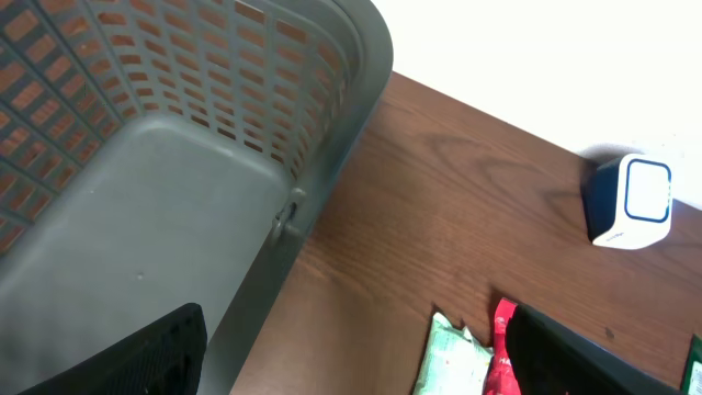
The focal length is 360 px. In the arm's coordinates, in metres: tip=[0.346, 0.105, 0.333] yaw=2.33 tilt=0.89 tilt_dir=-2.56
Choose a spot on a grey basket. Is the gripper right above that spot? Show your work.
Grey basket: pixel (187, 104)
Spot straight below the gripper: (288, 346)
Offset right in the picture ~ -0.144 m
Offset up in the picture ~ 0.268 m
Picture right, in the arm's axes = (cos(yaw), sin(yaw)) = (cos(2.33), sin(2.33)) = (-0.688, 0.725)
Picture up, in the arm's axes = (-sin(yaw), cos(yaw)) = (-0.725, -0.688)
Move = offset right * picture right + offset up * picture up = -0.144 * (-0.688, 0.725) + 0.268 * (-0.725, -0.688) = (-0.095, -0.289) m
Target = tip + move = (0.346, 0.105) + (-0.095, -0.289) = (0.251, -0.184) m
Distance to move = sqrt((-0.095)**2 + (-0.289)**2) = 0.304 m
Lined up (within 0.02 m)? 0.304 >= 0.02, so no
